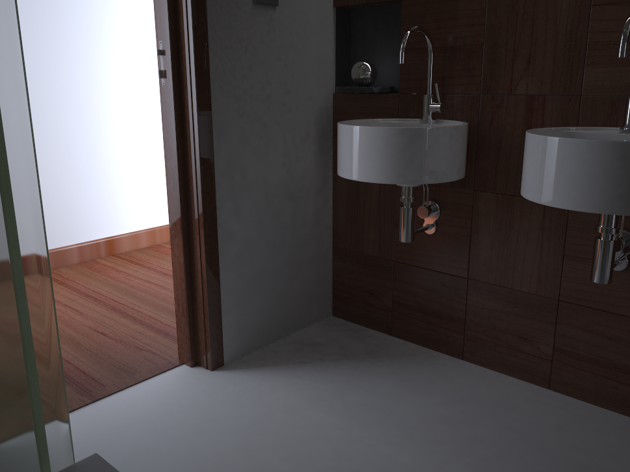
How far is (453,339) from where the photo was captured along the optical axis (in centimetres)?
213

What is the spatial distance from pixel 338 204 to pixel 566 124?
0.96 meters

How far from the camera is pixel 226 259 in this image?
2.02 metres

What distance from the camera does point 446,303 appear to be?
6.96ft

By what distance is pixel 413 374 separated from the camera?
203 centimetres

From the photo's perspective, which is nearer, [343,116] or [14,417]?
[14,417]

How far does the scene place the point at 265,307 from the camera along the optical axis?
2.21m

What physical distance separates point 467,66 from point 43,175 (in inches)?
89.8

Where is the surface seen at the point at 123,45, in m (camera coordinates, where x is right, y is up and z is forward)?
(-1.09, 1.08, 3.26)

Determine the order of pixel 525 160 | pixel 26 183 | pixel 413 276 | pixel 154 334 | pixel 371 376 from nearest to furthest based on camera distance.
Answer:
1. pixel 26 183
2. pixel 525 160
3. pixel 371 376
4. pixel 413 276
5. pixel 154 334

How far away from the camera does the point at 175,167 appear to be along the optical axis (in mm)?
1902

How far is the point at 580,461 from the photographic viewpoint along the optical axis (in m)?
1.56

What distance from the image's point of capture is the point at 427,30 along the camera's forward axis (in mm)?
1954

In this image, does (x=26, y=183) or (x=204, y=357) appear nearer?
(x=26, y=183)

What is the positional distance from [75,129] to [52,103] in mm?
178

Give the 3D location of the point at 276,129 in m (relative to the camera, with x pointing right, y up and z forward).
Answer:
(-0.14, 0.39, 2.09)

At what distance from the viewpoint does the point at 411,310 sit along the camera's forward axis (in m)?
2.23

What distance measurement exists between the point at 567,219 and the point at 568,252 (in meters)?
0.10

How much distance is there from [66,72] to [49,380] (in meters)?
2.65

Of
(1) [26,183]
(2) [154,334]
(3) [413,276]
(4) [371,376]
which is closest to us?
(1) [26,183]

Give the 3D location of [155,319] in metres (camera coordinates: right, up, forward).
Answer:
(-0.69, -0.36, 2.49)

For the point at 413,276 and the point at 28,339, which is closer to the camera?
the point at 28,339

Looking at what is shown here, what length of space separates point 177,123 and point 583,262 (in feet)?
4.41
